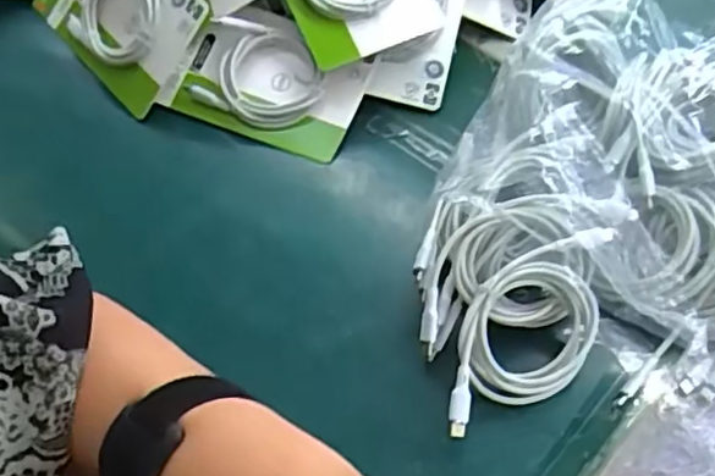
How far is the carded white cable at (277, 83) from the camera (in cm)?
56.4
